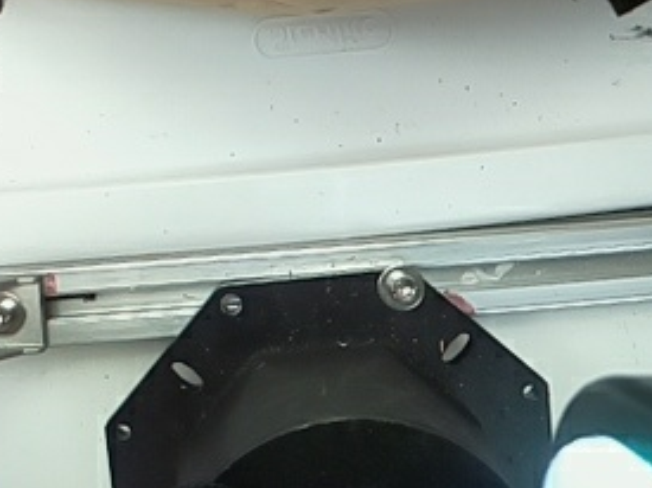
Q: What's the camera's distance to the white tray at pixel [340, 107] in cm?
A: The white tray at pixel [340, 107] sits about 29.2cm away.
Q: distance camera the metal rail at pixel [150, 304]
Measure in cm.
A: It's roughly 30.4cm from the lens.
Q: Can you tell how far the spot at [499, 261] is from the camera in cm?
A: 30.7cm.
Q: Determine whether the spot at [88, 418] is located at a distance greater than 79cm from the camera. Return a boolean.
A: false
